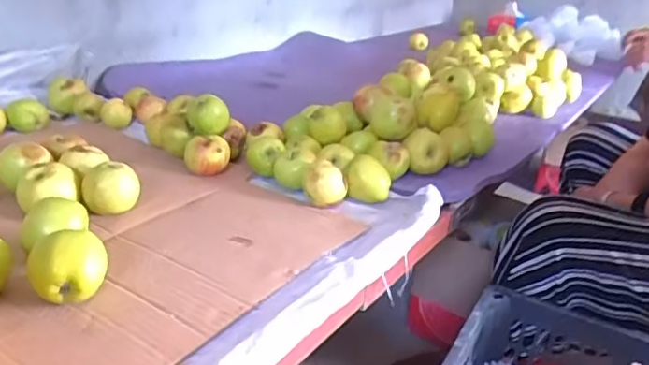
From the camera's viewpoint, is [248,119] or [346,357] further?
[248,119]

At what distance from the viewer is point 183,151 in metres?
0.831

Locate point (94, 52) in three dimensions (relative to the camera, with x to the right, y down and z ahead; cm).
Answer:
(-50.0, -28.2, 123.0)

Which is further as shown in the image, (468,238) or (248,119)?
(248,119)

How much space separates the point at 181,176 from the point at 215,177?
0.045m

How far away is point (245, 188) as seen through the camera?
767mm

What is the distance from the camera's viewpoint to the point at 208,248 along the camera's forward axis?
0.607 m

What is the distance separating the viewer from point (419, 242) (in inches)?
27.30

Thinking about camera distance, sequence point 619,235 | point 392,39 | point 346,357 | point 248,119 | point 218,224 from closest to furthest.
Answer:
point 218,224, point 619,235, point 346,357, point 248,119, point 392,39

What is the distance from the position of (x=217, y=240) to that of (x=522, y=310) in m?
0.460

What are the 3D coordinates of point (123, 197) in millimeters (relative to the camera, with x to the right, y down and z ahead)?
(-231, 18, 651)

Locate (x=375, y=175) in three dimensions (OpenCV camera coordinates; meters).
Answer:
(0.069, -0.009, 0.761)

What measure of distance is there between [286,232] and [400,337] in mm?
546

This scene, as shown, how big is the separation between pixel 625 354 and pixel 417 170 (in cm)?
37.4

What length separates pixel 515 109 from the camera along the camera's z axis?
115.5cm

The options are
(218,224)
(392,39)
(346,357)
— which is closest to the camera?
(218,224)

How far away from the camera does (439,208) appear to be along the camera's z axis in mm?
747

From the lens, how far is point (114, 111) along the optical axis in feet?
3.115

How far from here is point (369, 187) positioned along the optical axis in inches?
29.92

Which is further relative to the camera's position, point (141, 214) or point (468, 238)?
point (468, 238)

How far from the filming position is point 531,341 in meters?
0.835

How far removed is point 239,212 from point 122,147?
34.4cm

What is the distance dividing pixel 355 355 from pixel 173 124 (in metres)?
0.573
